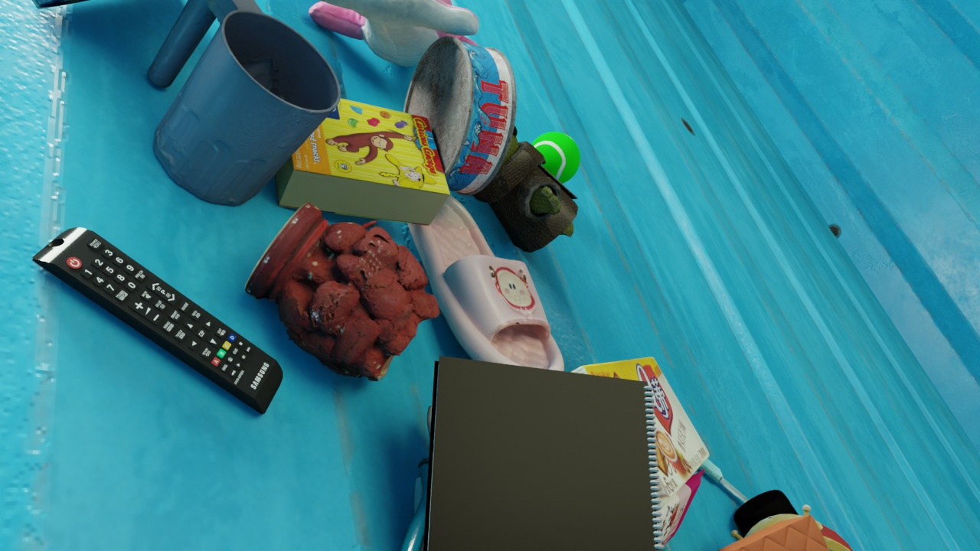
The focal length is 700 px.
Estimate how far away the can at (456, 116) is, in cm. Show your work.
Edge pixels: (457, 39), (457, 192)
True size: about 13.4 cm
Size in the image = 192 - 39 = 153 px
Distance = focal length * true size / size in the image = 700 * 13.4 / 153 = 61.3 cm
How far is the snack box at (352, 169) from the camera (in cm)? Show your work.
Edge pixels: (277, 172), (450, 195)
True size: about 14.0 cm
Size in the image = sqrt((450 - 277)^2 + (195 - 172)^2) = 175 px
Distance = focal length * true size / size in the image = 700 * 14.0 / 175 = 56.0 cm
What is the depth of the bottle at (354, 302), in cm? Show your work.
Edge pixels: (279, 231), (408, 344)
True size: about 11.3 cm
Size in the image = sqrt((408 - 279)^2 + (344 - 231)^2) = 171 px
Distance = focal length * true size / size in the image = 700 * 11.3 / 171 = 46.3 cm
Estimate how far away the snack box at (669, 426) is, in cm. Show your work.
Edge pixels: (580, 366), (670, 501)
True size: about 13.4 cm
Size in the image = sqrt((670 - 580)^2 + (501 - 366)^2) = 162 px
Distance = focal length * true size / size in the image = 700 * 13.4 / 162 = 57.9 cm
